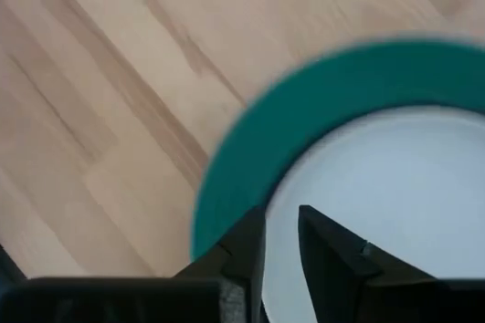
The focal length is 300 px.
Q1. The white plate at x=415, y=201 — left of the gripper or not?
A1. nope

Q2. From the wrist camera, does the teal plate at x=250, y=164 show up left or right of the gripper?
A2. left

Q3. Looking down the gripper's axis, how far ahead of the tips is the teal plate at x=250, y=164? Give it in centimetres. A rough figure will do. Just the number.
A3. 9

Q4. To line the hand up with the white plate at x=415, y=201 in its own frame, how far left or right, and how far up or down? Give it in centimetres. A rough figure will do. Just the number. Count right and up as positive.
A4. [10, -4]

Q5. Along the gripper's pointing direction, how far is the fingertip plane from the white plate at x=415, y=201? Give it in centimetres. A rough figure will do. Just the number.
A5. 8

